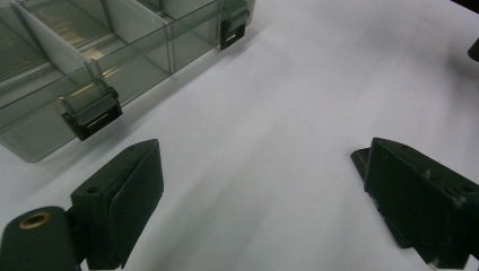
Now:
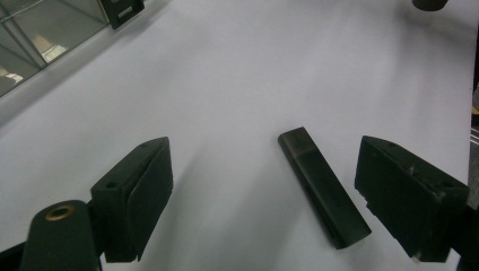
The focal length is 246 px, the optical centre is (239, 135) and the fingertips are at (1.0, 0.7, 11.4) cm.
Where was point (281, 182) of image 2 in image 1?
[352, 190]
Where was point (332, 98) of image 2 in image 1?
[394, 128]
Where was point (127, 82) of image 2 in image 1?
[231, 93]
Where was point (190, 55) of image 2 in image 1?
[277, 78]
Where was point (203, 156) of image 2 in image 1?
[286, 163]
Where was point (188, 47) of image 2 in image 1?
[275, 71]
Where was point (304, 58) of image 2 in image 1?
[369, 91]
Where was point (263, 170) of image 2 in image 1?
[339, 178]
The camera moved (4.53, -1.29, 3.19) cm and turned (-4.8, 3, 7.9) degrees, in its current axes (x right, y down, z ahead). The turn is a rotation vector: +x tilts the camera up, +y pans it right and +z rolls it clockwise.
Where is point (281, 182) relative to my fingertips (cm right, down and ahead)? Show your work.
Same point in image 1: (352, 190)
Lens distortion: small
Without the rotation = (352, 190) rotated by (4.8, -3, -7.9) degrees = (340, 153)
Parallax in x = 340 - 281 = 59 px
Pixels from centre = 340 - 239 = 101 px
Depth = (focal length · move right - pixels from centre · move ahead) / parallax = (246 · 4.53 - 101 · 3.19) / 59 = (1114.38 - 322.19) / 59 = 792.19 / 59 = 13.4 cm
Right of the camera = (x - centre x) · depth / focal length = (281 - 239) · 13.4 / 246 = 2.3 cm
Down from the camera = (y - centre y) · depth / focal length = (182 - 135) · 13.4 / 246 = 2.6 cm
Offset = (right, down, depth) - fingertips = (2.3, 2.6, 13.4) - (1.0, 0.7, 11.4) = (1.3, 1.9, 2.0) cm
Between the fingers? no
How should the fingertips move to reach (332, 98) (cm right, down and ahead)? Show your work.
Same point in image 1: (394, 128)
Lens distortion: small
Without the rotation = (394, 128) rotated by (4.8, -3, -7.9) degrees = (374, 88)
Parallax in x = 374 - 332 = 42 px
Pixels from centre = 374 - 239 = 135 px
Depth = (focal length · move right - pixels from centre · move ahead) / parallax = (246 · 4.53 - 135 · 3.19) / 42 = (1114.38 - 430.65) / 42 = 683.73 / 42 = 16.3 cm
Right of the camera = (x - centre x) · depth / focal length = (332 - 239) · 16.3 / 246 = 6.2 cm
Down from the camera = (y - centre y) · depth / focal length = (98 - 135) · 16.3 / 246 = -2.5 cm
Offset = (right, down, depth) - fingertips = (6.2, -2.5, 16.3) - (1.0, 0.7, 11.4) = (5.2, -3.2, 4.9) cm
Between the fingers? no
